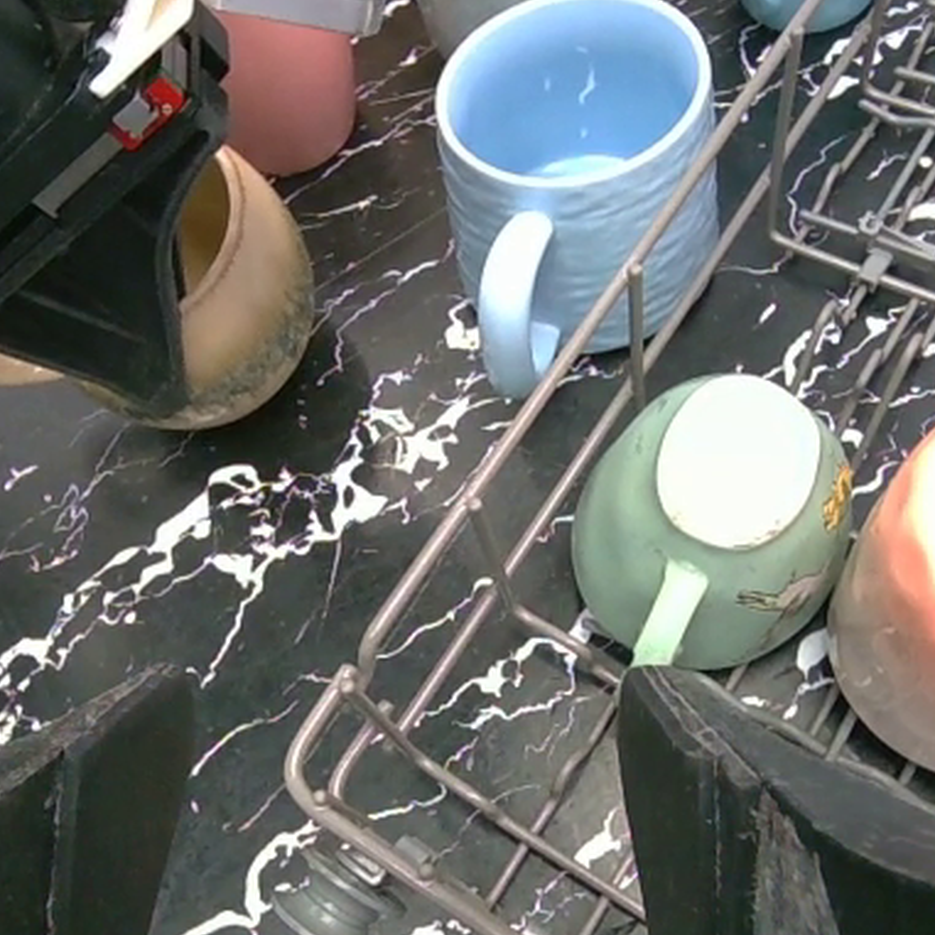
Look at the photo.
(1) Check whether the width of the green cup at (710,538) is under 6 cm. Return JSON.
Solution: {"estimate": false}
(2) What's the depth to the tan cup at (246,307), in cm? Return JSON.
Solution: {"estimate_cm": 32.5}
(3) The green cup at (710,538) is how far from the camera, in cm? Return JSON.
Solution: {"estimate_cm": 25.6}
